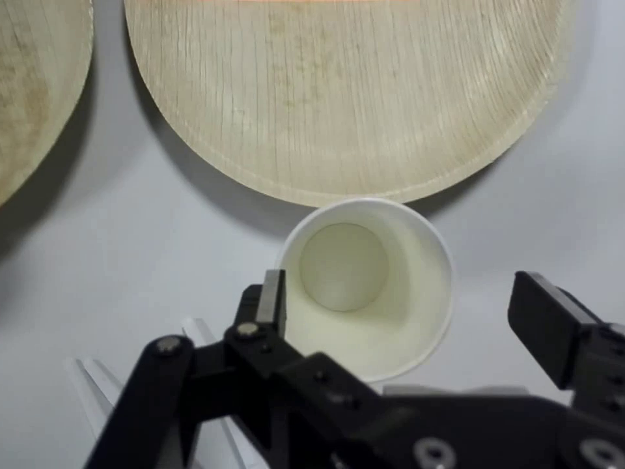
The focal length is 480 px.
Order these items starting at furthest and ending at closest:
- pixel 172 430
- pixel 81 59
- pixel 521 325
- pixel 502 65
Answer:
pixel 502 65 → pixel 81 59 → pixel 521 325 → pixel 172 430

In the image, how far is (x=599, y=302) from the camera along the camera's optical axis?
294 millimetres

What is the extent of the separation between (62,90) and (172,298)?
13.1 centimetres

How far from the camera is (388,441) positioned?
7.6 centimetres

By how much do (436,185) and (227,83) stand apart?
0.436ft

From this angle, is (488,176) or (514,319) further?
(488,176)

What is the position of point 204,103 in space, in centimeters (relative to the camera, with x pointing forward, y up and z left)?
(27.3, 7.4, 6.1)

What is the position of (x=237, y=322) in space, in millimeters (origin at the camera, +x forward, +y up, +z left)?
(126, -23, 20)

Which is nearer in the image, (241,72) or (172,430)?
(172,430)

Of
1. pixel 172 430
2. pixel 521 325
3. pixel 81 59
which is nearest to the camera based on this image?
pixel 172 430

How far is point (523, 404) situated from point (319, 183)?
0.188 meters

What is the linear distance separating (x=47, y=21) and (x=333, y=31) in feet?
0.536

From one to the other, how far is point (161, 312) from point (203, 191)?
78 mm

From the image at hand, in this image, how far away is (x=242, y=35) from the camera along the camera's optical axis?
276 mm

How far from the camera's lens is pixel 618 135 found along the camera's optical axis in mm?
289

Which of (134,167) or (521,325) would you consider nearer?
(521,325)

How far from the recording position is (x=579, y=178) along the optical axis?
290 mm

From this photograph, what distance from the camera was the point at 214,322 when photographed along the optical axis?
0.289 meters

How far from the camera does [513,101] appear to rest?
0.884ft

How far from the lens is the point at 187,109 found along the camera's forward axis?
0.875 feet

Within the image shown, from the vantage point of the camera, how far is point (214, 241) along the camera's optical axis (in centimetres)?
28.7

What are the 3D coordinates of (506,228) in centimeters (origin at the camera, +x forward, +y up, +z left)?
(29.1, 0.4, -11.9)

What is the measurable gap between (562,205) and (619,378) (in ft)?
0.724
